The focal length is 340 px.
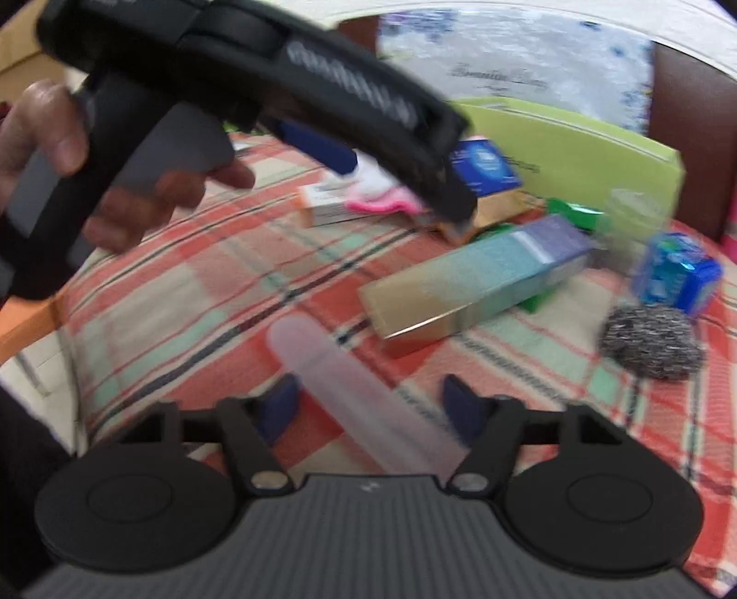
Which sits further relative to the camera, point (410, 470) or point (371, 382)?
point (371, 382)

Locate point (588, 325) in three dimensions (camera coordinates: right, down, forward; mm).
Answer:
(140, 17, 186)

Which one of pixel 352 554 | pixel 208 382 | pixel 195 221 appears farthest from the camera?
pixel 195 221

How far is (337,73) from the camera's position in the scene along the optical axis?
72 mm

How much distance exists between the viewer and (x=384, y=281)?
0.18m

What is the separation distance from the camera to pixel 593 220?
23.4 cm

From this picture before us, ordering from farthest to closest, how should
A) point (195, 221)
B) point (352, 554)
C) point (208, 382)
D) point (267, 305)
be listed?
point (195, 221) → point (267, 305) → point (208, 382) → point (352, 554)

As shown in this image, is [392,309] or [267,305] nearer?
[392,309]

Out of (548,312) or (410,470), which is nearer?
(410,470)

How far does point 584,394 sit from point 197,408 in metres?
0.19

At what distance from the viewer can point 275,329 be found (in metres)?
0.19

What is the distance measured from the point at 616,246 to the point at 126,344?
1.193 feet

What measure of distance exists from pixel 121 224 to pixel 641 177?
38.8cm

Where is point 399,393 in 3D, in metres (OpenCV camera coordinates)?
(0.014, 0.044, 0.155)

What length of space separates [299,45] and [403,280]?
0.13 metres

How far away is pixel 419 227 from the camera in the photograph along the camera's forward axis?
28.0 centimetres

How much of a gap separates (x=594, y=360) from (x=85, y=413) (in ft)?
0.94

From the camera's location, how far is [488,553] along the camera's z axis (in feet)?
0.12

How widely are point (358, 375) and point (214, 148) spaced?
12.0cm

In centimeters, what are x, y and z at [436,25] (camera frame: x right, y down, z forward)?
(11.5, -46.9, 44.1)

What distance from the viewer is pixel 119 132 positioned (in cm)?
8.8

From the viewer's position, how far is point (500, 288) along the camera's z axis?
17.0 centimetres

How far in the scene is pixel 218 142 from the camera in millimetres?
111
